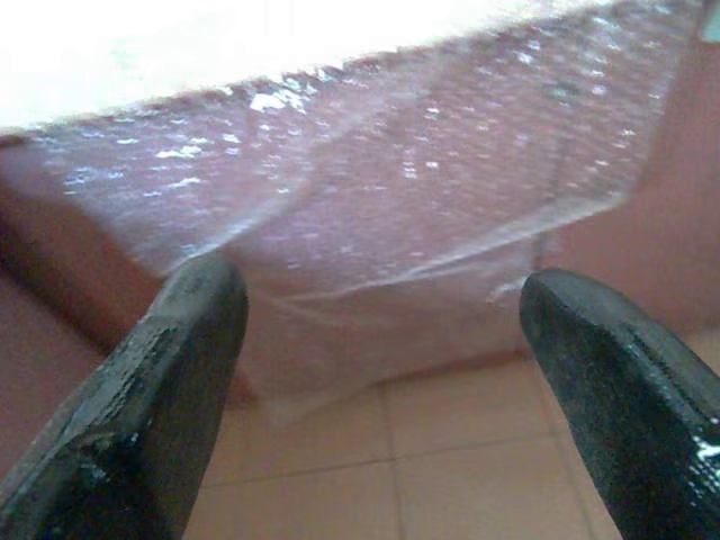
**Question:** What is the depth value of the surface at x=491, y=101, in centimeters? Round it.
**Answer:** Around 35 centimeters.

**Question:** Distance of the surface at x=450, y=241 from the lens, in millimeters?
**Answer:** Around 491 millimeters.

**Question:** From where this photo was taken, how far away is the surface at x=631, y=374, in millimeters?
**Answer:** Around 67 millimeters.

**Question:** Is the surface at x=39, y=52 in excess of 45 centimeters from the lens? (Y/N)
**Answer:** N.

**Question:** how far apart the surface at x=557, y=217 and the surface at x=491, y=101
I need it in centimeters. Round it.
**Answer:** Around 17 centimeters.

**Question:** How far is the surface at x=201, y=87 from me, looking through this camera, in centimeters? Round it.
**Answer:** Around 32 centimeters.

